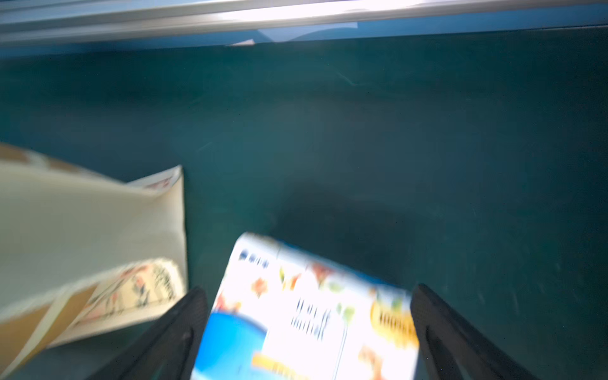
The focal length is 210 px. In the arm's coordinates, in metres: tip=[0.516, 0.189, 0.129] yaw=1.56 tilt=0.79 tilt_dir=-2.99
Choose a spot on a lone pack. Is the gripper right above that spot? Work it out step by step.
Lone pack: at (306, 312)
Where the gripper would land: (316, 286)
Offset right in the image ≈ -0.007 m
Offset up in the image ≈ -0.015 m
Image right, in the arm's axes = (cos(yaw), sin(yaw)) = (cos(1.56), sin(1.56)) = (0.011, 1.000)
Image up, in the arm's axes = (-sin(yaw), cos(yaw)) = (-1.000, 0.011)
Move = offset right · image right + offset up · image up = -0.007 · (0.011, 1.000) + (-0.015) · (-1.000, 0.011) = (0.015, -0.007) m
New position = tip + move = (0.516, 0.189) + (0.015, -0.007) = (0.531, 0.182) m
Distance to move = √(0.015² + (-0.007)²) = 0.017 m
Lined up (within 0.02 m)? 0.017 < 0.02, so yes
